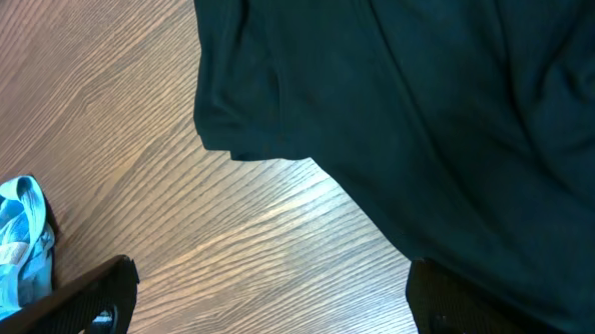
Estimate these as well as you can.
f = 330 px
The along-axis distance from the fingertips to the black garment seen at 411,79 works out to eighteen centimetres.
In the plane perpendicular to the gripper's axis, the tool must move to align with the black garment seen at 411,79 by ten centimetres right and two centimetres up.
